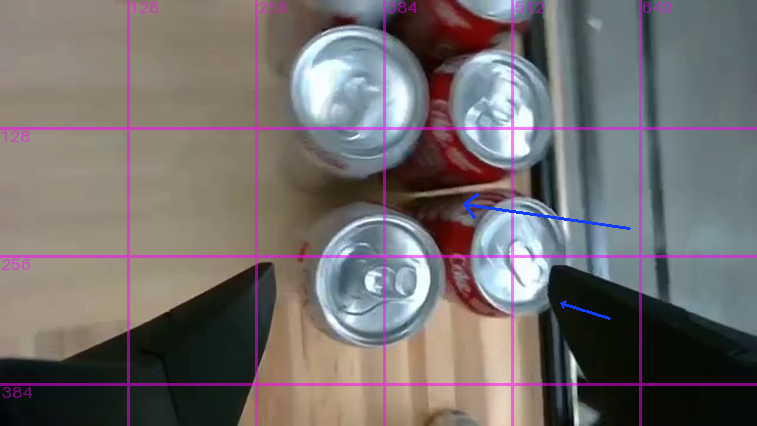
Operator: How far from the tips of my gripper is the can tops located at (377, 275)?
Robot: around 5.1 cm
